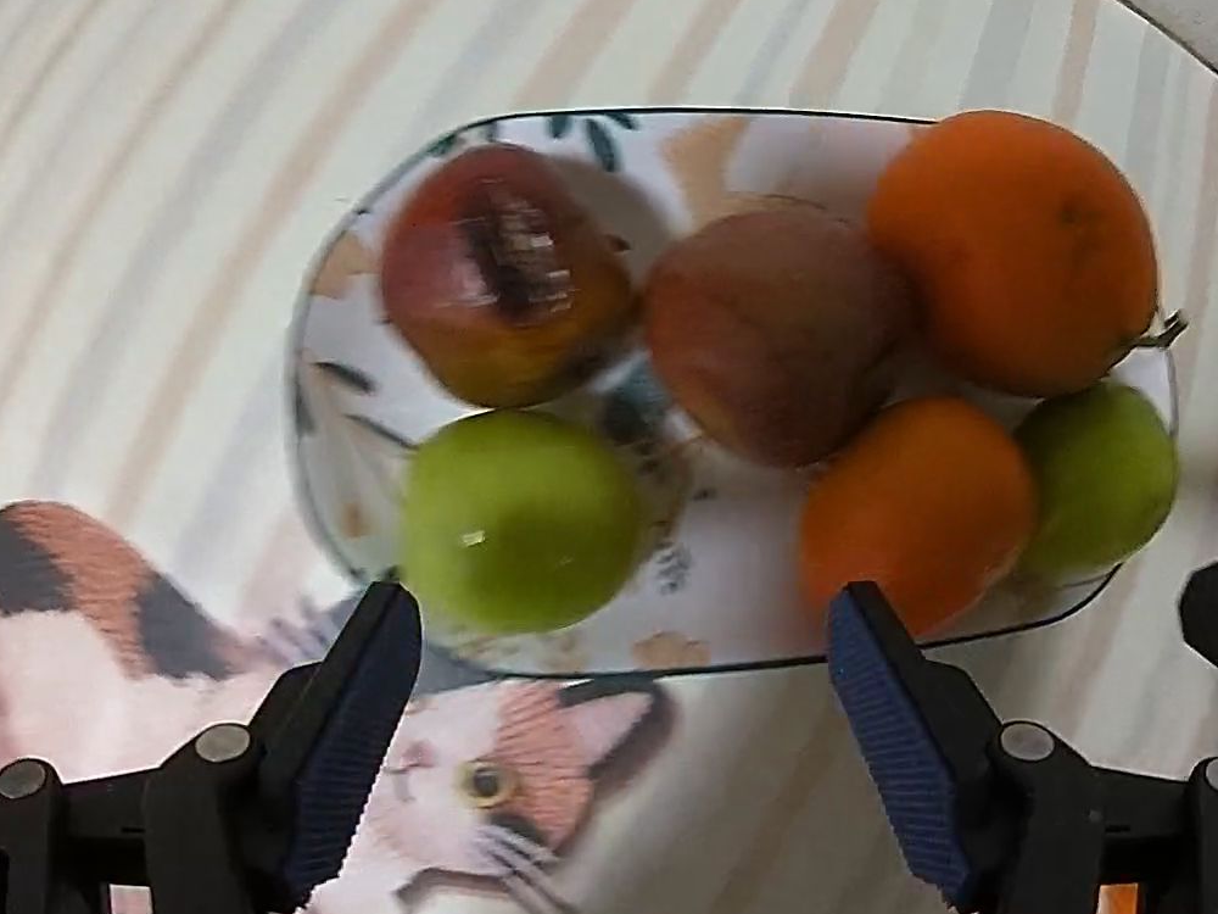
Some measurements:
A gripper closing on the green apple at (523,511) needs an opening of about 0.055 metres.
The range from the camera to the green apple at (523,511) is 0.159 metres.
